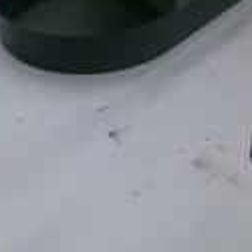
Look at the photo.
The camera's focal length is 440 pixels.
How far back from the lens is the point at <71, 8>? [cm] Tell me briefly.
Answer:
36.1 centimeters, roughly.
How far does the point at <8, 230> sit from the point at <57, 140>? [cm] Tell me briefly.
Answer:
Best guess: 6.2 centimeters.
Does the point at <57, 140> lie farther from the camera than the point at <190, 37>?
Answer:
No
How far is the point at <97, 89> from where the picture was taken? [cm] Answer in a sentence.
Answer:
It's roughly 28.0 centimeters from the lens.
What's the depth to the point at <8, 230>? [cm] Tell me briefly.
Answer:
Estimated at 20.3 centimeters.
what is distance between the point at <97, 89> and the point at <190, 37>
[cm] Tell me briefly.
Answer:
Somewhere around 8.9 centimeters.
